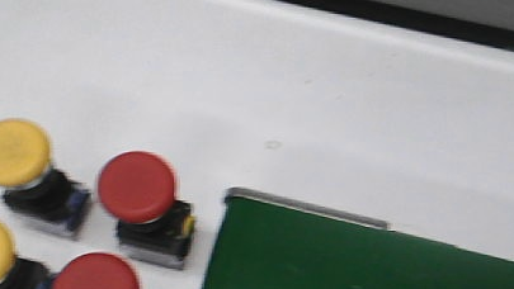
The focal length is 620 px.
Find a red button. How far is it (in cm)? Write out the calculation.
Position in the image: (136, 181)
Edge pixels: (98, 186), (175, 186)
Apparent size = 175 - 98 = 77 px
Actual size ≈ 3.6 cm
Distance = focal length * actual size / apparent size = 620 * 3.6 / 77 = 29.0 cm
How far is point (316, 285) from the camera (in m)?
0.281
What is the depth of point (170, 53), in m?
0.415
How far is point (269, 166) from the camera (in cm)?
38.1
